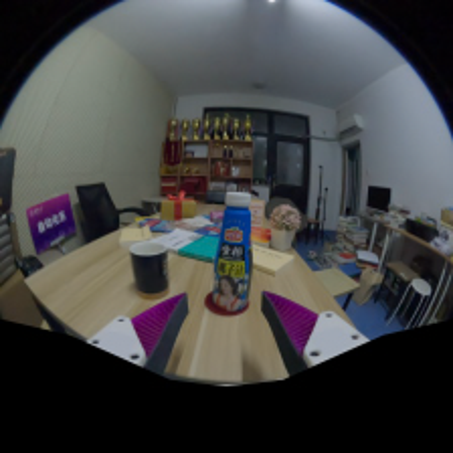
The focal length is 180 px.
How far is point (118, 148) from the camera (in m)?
1.86
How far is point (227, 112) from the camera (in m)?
3.28
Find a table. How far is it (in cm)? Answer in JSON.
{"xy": [92, 284], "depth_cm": 31.5}
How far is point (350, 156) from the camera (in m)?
3.08
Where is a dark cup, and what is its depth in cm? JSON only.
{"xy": [148, 267], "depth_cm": 30.6}
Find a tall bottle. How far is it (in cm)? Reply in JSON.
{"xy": [235, 257], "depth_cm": 29.0}
